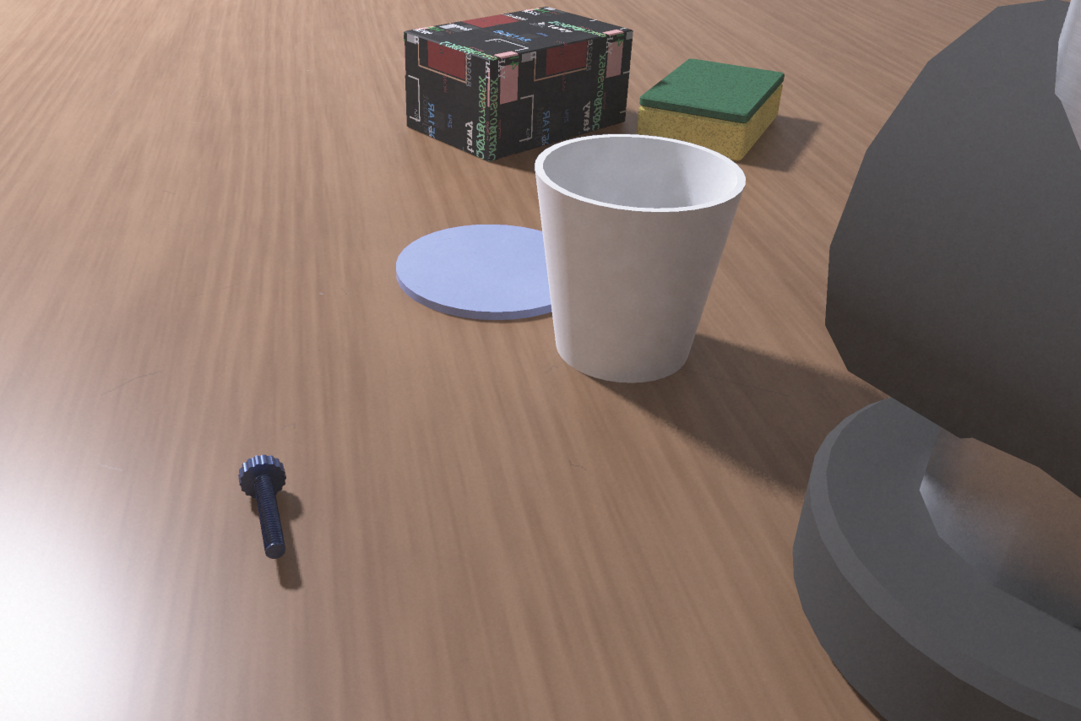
Nearer to camera: the coaster at pixel (478, 272), or the bolt at pixel (264, 489)? bolt
If I drew a straight line from the sponge at pixel (712, 105) to the bolt at pixel (264, 489), how long would it be, in mm? Number only. 392
Is the cup at pixel (632, 255) nearer the camera than the sponge at pixel (712, 105), or is it the reverse? cup
Estimate the real-world distance between the coaster at pixel (478, 272) and the cup at pixel (632, 255). (Unit: mm) Number only. 121
